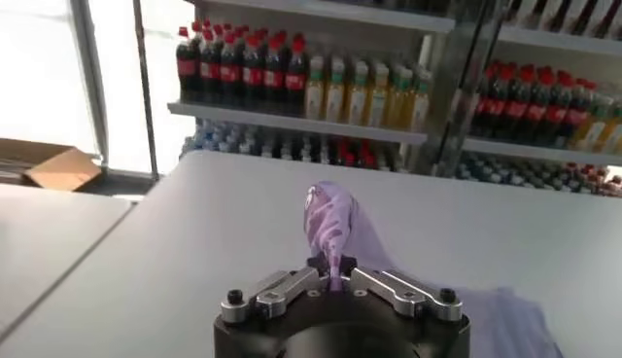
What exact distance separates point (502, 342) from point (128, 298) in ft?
1.151

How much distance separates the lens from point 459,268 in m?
0.388

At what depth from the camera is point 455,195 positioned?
1.828ft

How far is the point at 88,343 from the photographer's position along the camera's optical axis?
254mm

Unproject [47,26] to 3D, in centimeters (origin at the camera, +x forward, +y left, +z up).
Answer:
(151.2, 125.4, 74.7)

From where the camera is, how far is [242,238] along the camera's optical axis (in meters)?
0.389

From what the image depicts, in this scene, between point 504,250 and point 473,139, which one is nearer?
point 504,250

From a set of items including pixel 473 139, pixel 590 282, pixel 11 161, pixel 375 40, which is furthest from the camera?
pixel 11 161

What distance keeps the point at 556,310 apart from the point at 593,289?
8.4 centimetres

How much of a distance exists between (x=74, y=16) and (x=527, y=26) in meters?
1.879

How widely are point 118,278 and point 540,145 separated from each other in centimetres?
130.0

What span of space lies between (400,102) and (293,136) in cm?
46.1

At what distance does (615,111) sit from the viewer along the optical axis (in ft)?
3.519

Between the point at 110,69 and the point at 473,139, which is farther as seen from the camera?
the point at 110,69

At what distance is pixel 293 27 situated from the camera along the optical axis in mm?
1255

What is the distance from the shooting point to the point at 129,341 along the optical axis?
0.259 m

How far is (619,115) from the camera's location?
42.20 inches

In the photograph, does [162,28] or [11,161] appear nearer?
[162,28]

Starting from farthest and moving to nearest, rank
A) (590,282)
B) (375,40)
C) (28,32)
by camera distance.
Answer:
(28,32)
(375,40)
(590,282)

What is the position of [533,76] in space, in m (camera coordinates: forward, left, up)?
(1.066, -0.746, 0.361)

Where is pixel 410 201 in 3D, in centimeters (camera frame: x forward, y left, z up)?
(51.8, -16.1, -2.8)

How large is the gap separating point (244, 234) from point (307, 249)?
80 millimetres

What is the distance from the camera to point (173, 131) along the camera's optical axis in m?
1.544
